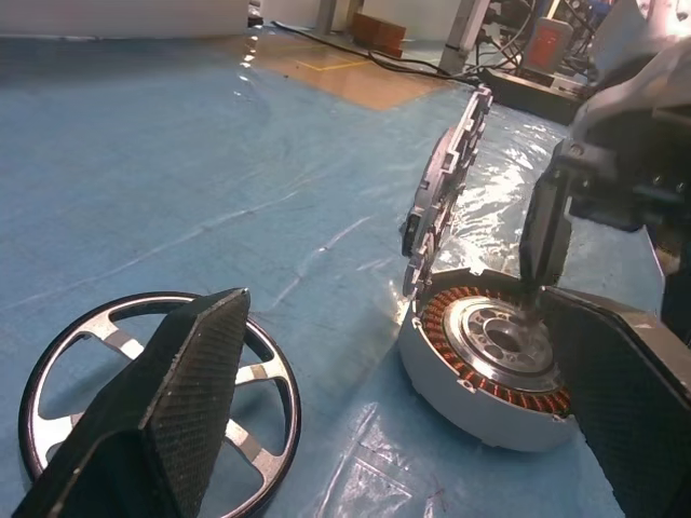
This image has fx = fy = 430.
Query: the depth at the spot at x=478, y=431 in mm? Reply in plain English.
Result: About 167 millimetres.
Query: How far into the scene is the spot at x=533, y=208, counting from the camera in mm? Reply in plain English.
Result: It's roughly 215 millimetres from the lens.
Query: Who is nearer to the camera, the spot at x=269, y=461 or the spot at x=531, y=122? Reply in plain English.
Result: The spot at x=269, y=461 is closest.
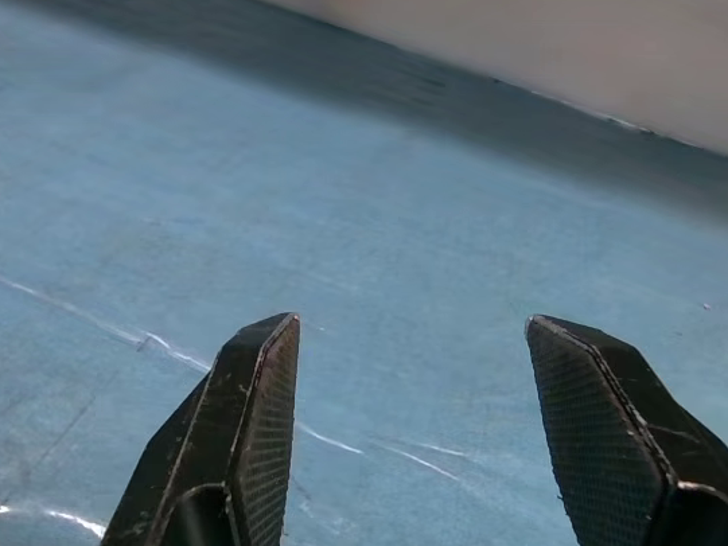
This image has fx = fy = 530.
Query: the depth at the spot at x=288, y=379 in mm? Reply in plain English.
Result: About 90 millimetres.
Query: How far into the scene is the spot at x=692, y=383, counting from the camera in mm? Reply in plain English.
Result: It's roughly 247 millimetres from the lens.
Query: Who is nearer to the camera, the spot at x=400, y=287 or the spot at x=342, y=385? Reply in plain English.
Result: The spot at x=342, y=385 is closest.
